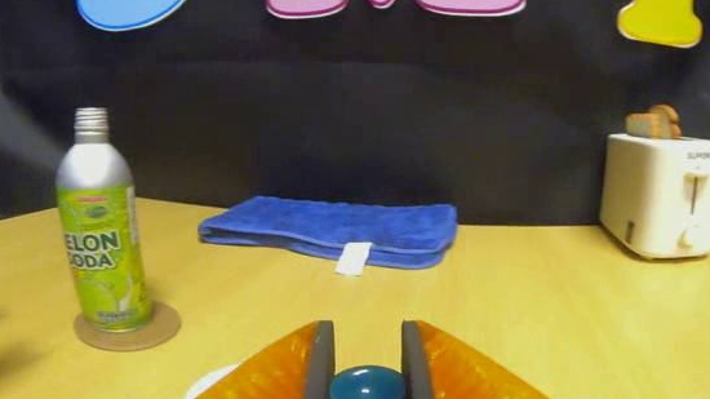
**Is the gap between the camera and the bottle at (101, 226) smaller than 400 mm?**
yes

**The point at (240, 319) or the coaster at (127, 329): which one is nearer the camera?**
the coaster at (127, 329)

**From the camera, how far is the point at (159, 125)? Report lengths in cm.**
72.2 cm

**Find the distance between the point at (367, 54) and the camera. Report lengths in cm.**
60.1 cm

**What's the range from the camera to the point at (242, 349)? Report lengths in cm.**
30.3 cm

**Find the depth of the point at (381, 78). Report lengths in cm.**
61.4 cm

